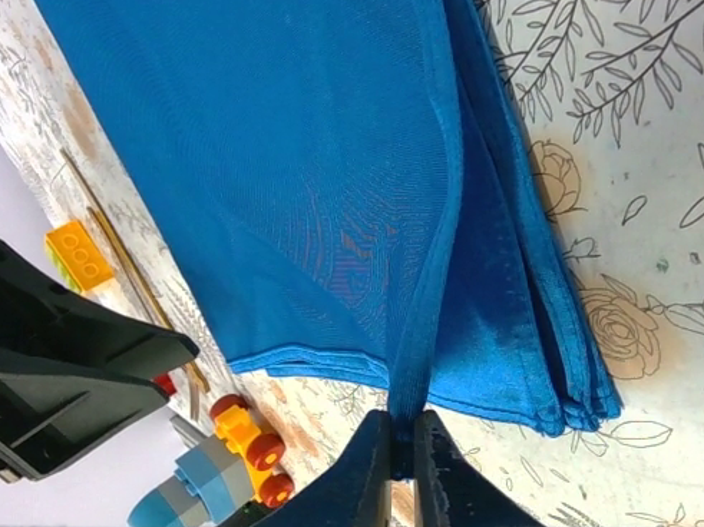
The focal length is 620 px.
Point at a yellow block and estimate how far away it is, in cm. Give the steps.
Position in the image: (73, 254)
Edges: (58, 227), (95, 287)
Size in pixels = sqrt((95 - 58)**2 + (287 - 227)**2) = 70 px
Real size ~ 6.5 cm
Depth = focal length * real size / size in pixels = 620 * 6.5 / 70 = 57.6 cm
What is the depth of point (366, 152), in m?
0.18
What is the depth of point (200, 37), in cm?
20.8
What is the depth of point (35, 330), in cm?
31.2
